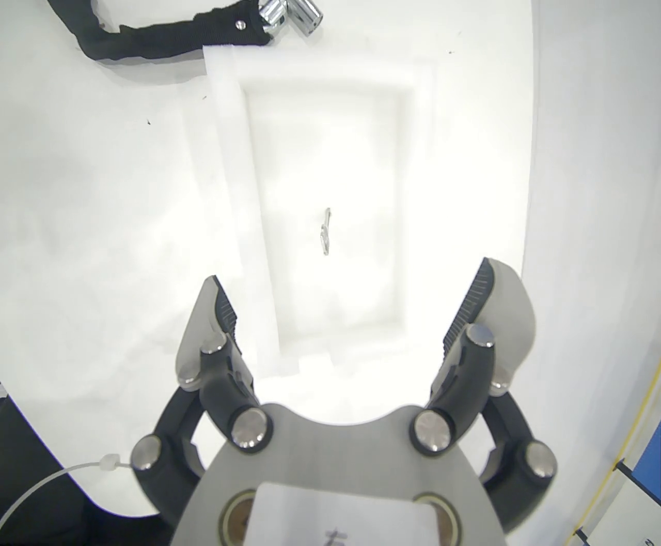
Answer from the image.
Camera distance of the small silver key located at x=325, y=231?
[A] 22 cm
[B] 38 cm
[C] 66 cm
[D] 13 cm
A
What's the z-distance of the shallow white tray located at x=232, y=155 from the camera?
[A] 19 cm
[B] 13 cm
A
Let me check the distance from the shallow white tray located at x=232, y=155 to point x=182, y=175.
[A] 3 cm
[B] 5 cm
B
What depth would a depth sensor at the camera report for point x=295, y=119?
[A] 19 cm
[B] 9 cm
A
the depth at point x=180, y=127?
[A] 33 cm
[B] 19 cm
B
Calculate the distance from point x=235, y=366 to the small silver key located at x=325, y=231.
[A] 15 cm
[B] 40 cm
[C] 64 cm
[D] 25 cm
A
Of point x=530, y=90 and point x=128, y=8, which lies nearer to the camera?
[A] point x=128, y=8
[B] point x=530, y=90
A
